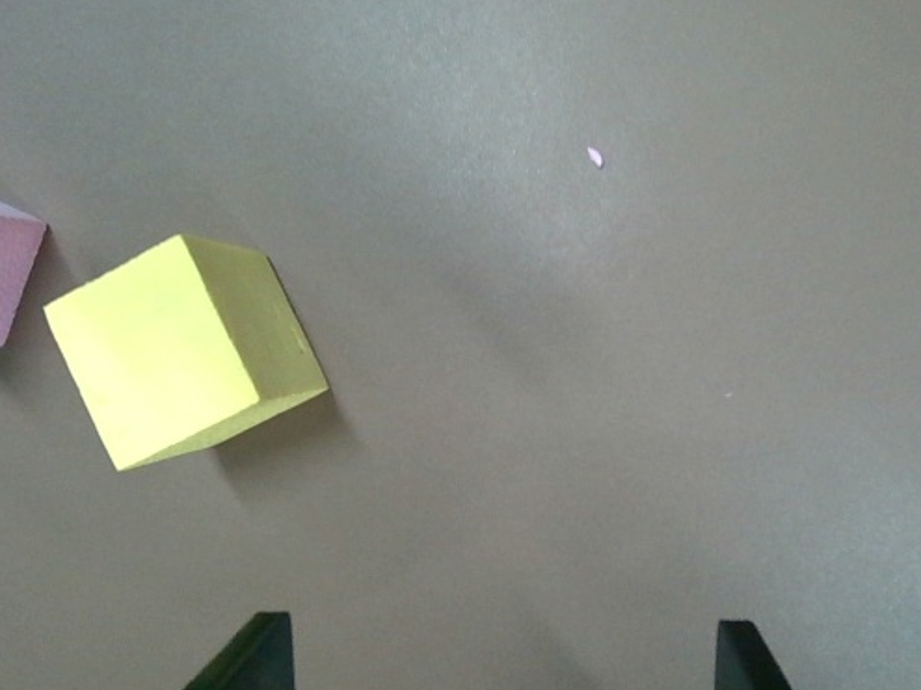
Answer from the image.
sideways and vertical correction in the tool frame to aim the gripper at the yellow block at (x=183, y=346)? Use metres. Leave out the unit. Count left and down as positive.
(0.115, -0.067)
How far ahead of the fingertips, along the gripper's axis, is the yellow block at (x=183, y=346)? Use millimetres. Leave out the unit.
86
